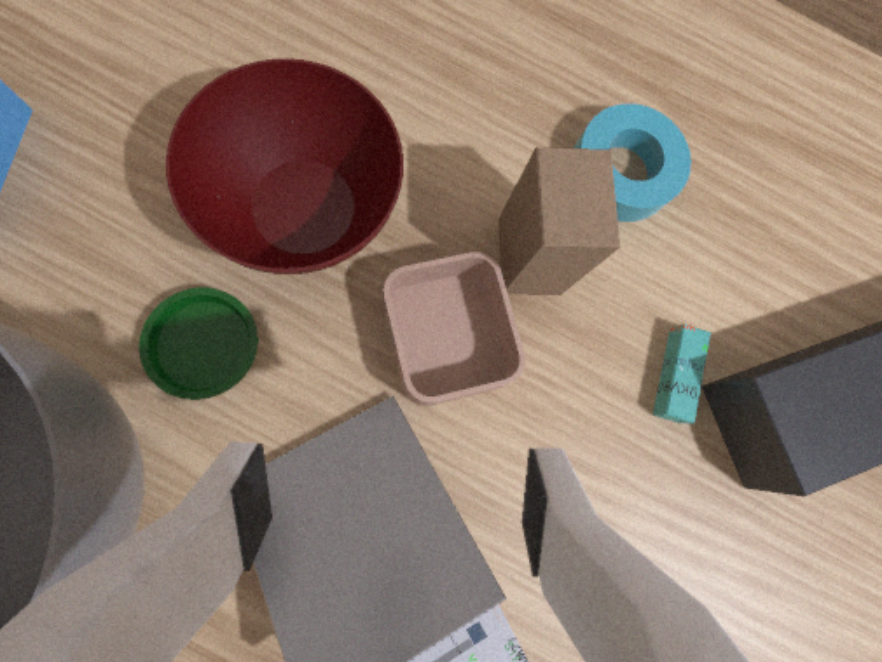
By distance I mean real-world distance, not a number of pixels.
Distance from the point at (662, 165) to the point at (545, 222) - 12.2 centimeters
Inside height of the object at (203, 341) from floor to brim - 0.7 centimeters
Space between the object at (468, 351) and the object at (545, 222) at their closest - 0.5 centimeters
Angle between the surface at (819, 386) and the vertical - 90 degrees
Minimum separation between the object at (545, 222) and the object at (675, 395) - 6.4 centimeters
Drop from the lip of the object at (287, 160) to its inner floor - 4.6 centimeters
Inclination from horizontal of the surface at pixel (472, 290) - 0 degrees
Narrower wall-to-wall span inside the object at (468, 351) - 5.4 centimeters
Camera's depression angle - 77 degrees
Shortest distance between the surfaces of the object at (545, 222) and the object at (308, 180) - 5.5 centimeters
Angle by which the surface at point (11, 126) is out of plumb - 0 degrees
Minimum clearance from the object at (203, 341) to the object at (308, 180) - 2.5 centimeters
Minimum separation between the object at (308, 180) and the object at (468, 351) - 1.8 centimeters
